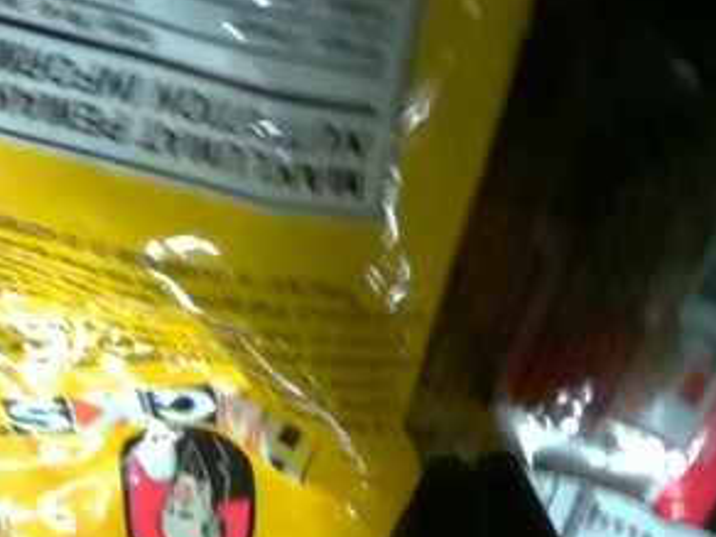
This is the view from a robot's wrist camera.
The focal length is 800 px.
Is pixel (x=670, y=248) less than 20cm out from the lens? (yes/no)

yes

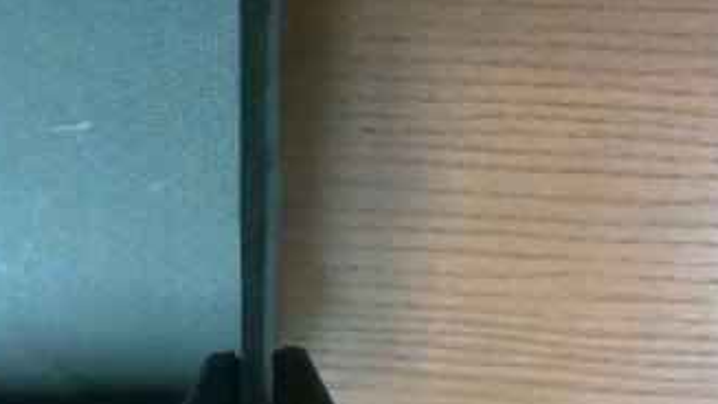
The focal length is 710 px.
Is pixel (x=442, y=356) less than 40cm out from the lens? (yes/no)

yes

